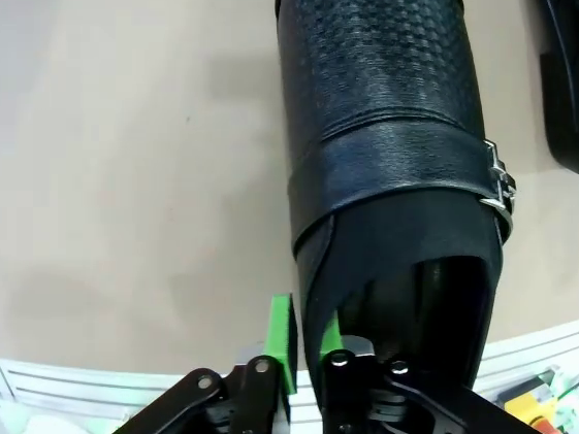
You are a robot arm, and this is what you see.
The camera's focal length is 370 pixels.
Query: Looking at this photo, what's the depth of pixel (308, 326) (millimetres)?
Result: 105 mm
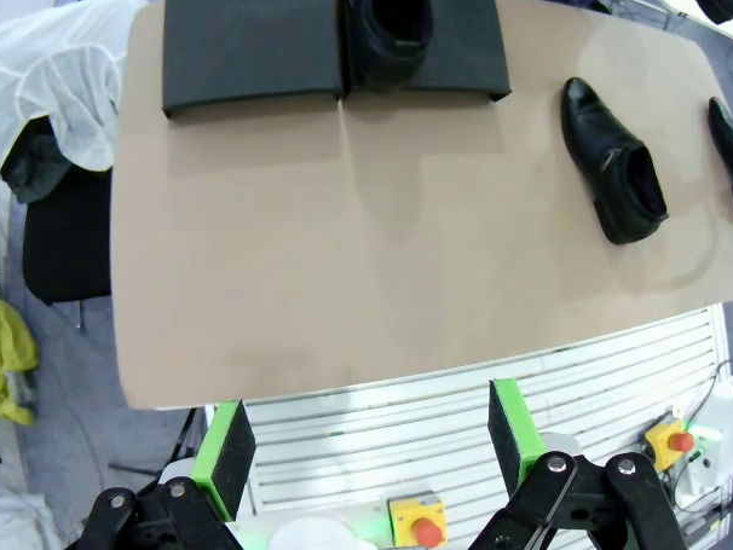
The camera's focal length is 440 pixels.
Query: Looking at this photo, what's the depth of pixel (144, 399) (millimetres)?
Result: 453 mm
